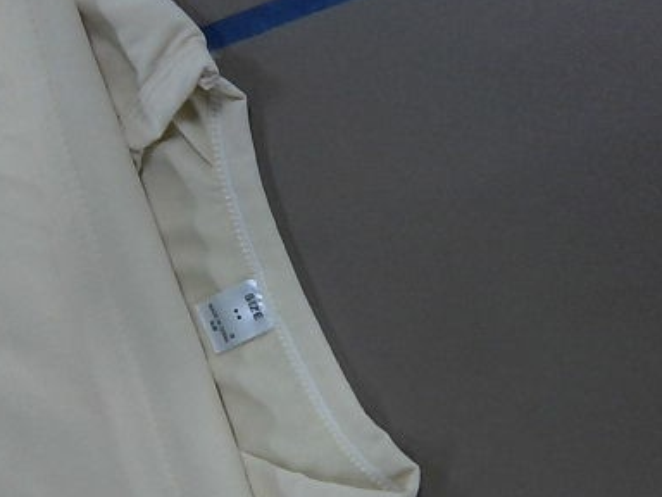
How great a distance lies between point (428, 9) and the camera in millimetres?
283

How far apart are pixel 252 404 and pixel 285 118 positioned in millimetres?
107

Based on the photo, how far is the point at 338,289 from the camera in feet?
0.956

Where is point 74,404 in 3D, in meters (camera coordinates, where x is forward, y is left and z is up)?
(0.317, 0.101, -0.062)

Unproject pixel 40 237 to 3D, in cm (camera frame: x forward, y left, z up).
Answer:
(32.5, 11.6, 0.4)

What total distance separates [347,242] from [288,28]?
80mm

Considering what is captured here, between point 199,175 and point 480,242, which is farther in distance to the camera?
point 199,175

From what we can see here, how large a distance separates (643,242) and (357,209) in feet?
0.326

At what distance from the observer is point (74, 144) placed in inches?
12.44

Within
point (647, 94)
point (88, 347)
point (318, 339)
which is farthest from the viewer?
point (88, 347)

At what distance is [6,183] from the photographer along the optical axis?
328 millimetres

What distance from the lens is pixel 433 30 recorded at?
282 millimetres

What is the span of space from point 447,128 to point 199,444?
0.149 m

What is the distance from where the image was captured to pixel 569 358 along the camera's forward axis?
27.0cm

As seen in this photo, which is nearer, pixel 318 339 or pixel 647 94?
pixel 647 94

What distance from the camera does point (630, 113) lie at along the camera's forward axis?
0.266m

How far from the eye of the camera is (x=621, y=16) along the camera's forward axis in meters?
0.268

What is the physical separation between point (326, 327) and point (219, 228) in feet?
0.180

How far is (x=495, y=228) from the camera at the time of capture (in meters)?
0.277

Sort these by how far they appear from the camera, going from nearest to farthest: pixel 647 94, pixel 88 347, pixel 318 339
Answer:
pixel 647 94 < pixel 318 339 < pixel 88 347

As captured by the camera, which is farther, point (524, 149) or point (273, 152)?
point (273, 152)

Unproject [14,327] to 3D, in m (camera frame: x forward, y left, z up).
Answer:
(0.328, 0.128, -0.032)

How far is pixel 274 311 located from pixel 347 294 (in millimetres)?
28
